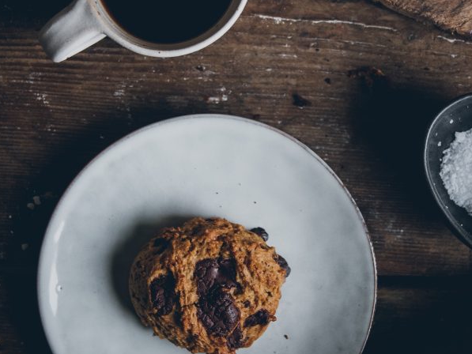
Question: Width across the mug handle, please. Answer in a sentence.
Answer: It measures about 2.8 cm.

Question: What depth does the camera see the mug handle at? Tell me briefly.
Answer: 37.3 cm from the camera.

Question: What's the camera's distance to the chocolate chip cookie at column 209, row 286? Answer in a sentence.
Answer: It's roughly 40.5 cm from the lens.

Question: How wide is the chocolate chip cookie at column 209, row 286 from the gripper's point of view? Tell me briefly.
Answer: roughly 7.4 cm

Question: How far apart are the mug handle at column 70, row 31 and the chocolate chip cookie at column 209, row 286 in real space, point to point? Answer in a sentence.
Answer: It's about 13.8 cm.

